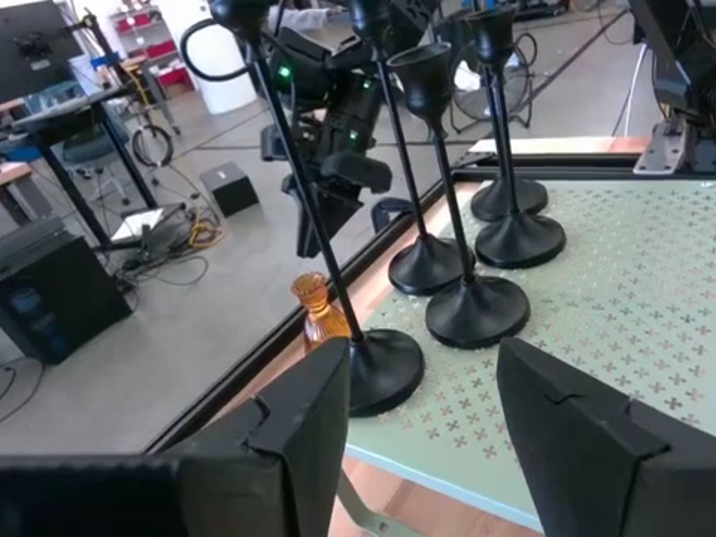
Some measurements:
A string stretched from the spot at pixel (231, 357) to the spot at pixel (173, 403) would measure 0.30 m.
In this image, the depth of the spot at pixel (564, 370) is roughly 0.08 m.
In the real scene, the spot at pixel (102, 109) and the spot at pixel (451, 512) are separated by 3.34 m, point to point.
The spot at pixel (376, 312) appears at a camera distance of 0.35 m.
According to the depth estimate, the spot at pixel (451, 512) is 0.35 m from the camera.
